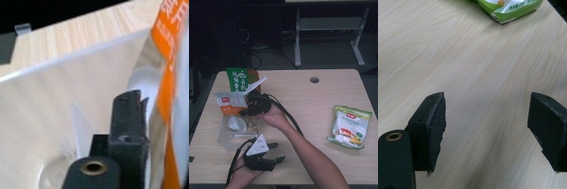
Q1. Can you tell how much farther the camera is from pixel column 104, row 34 than from pixel column 46, row 118?
A1. 99 millimeters.

Q2. Guess how far pixel column 98, row 3 is from the lens.
A2. 852 millimeters.

Q3. Looking at this photo, what's the depth of pixel column 141, row 113?
A3. 92 millimeters.

Q4. ok so pixel column 30, row 143 and pixel column 77, row 74, which one is further away from the camera in this shot
A4. Pixel column 30, row 143.

Q5. How far away from the viewer does pixel column 45, row 174 sit?
A5. 253 millimeters.

Q6. Compute the norm of the vector from pixel column 104, row 34 to pixel column 46, row 118.
A6. 133 millimeters.

